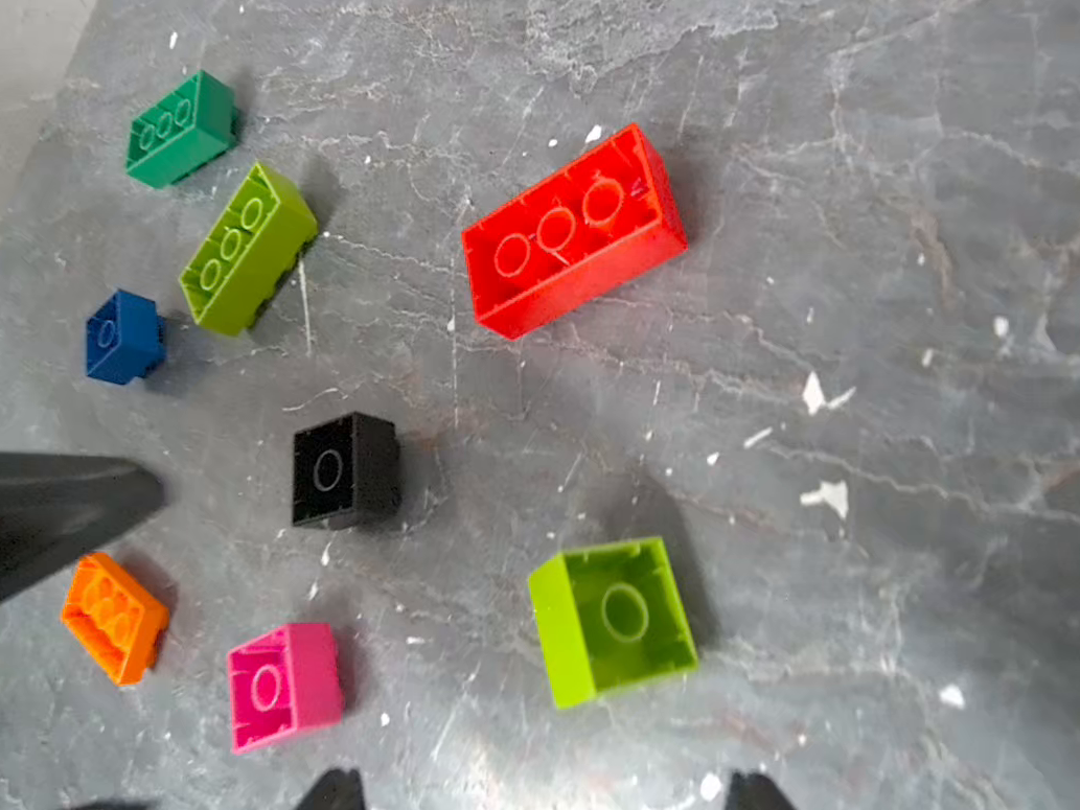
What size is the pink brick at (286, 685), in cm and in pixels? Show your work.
Real size ≈ 3.9 cm
Edges: (230, 693), (340, 678)
Apparent size = √((340 − 230)² + (693 − 678)²) = 111 px
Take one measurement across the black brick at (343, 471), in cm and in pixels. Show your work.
Real size ≈ 3.9 cm
Edges: (292, 471), (401, 471)
Apparent size = 401 − 292 = 109 px
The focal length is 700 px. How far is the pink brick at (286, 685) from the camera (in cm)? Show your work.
Depth = focal length × real size ÷ apparent size = 700 × 3.9 ÷ 111 = 24.6 cm
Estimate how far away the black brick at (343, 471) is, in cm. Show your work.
Depth = focal length × real size ÷ apparent size = 700 × 3.9 ÷ 109 = 25.0 cm
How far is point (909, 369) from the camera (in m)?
0.168
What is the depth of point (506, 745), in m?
0.205
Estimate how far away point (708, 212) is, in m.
0.206
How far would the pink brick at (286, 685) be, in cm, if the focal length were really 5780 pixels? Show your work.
Depth = focal length × real size ÷ apparent size = 5780 × 3.9 ÷ 111 = 203.1 cm
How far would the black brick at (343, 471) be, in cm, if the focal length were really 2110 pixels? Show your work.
Depth = focal length × real size ÷ apparent size = 2110 × 3.9 ÷ 109 = 75.5 cm
